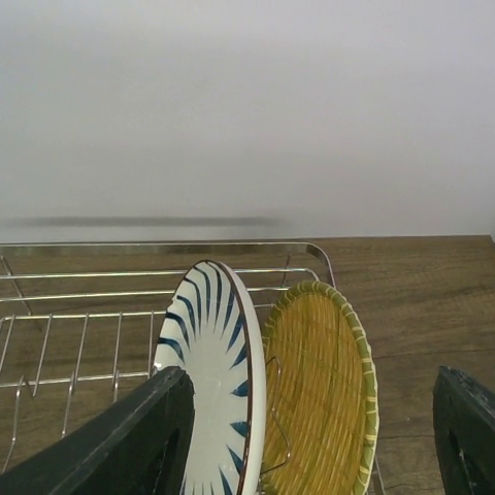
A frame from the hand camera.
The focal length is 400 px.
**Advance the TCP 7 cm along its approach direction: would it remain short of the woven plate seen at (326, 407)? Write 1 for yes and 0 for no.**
1

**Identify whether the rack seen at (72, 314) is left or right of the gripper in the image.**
Left

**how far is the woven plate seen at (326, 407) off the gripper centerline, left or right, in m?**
0.011 m right

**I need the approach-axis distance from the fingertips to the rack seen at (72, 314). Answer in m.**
0.262 m

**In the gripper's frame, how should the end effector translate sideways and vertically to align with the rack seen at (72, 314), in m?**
0.242 m left, 0.160 m down

